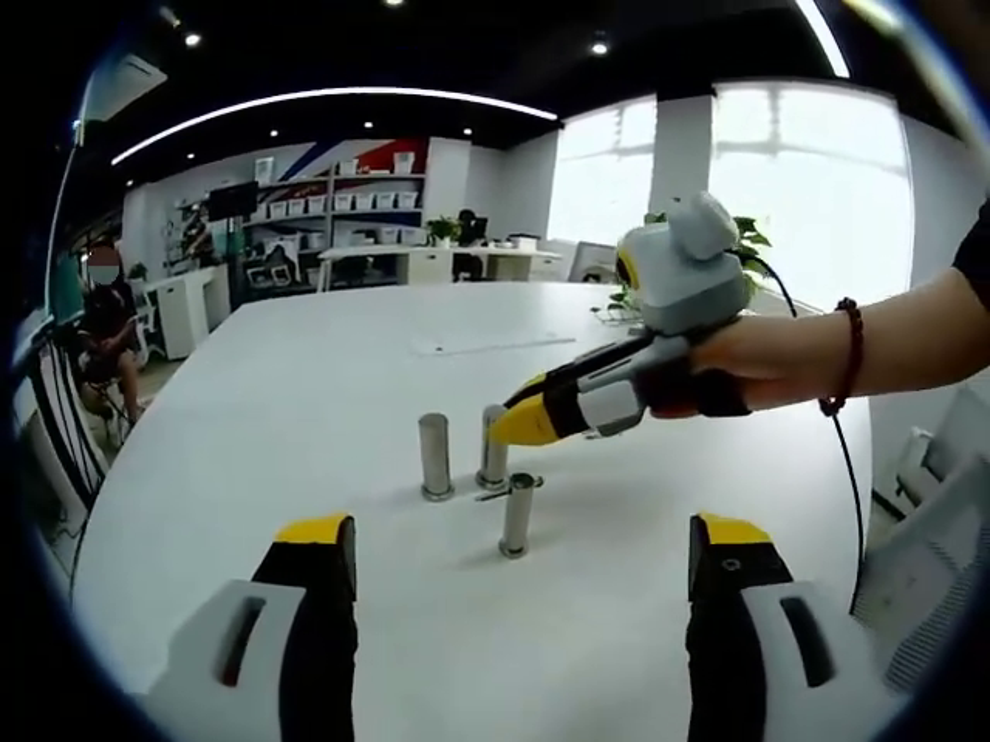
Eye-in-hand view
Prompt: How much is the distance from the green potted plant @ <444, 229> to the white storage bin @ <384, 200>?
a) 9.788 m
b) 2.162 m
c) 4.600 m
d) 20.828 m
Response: b

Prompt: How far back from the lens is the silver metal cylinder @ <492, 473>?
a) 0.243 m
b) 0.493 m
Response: a

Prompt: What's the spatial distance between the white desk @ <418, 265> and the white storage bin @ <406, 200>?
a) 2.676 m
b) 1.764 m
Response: a

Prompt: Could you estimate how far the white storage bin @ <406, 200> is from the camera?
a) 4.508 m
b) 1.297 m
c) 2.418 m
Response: a

